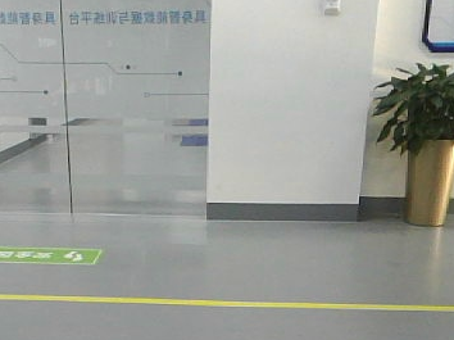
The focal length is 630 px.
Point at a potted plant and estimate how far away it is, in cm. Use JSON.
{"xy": [436, 108], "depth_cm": 341.7}
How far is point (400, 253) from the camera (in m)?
3.195
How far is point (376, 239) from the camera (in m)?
3.434
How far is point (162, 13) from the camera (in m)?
3.632
